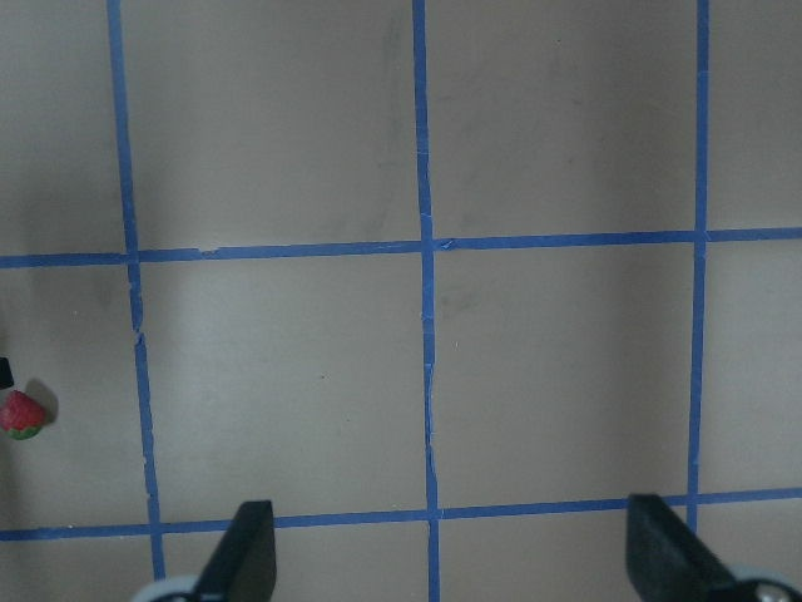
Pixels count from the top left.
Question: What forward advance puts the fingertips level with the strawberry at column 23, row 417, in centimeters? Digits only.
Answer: 30.3

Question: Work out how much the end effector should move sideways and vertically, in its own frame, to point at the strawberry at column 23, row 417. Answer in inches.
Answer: left: 12.8, then down: 2.7

